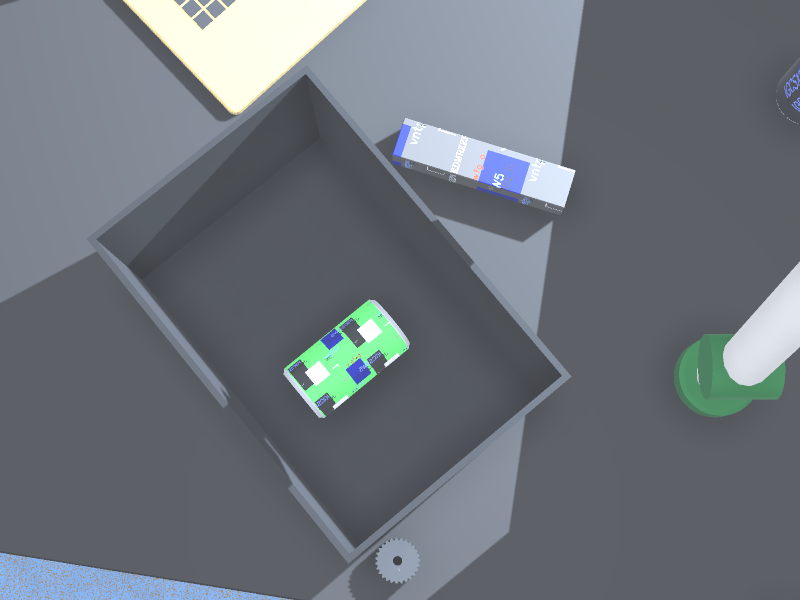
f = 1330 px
[request] Checking: how far is the box located at x=483, y=166 from my camera right now? A rough figure will do.
[reply] 1.4 meters.
[request] distance camera the can located at x=347, y=358
A rough figure will do.
[reply] 1.4 meters.
[request] Range to the gear located at x=402, y=568? A rough figure will do.
[reply] 1.4 meters.
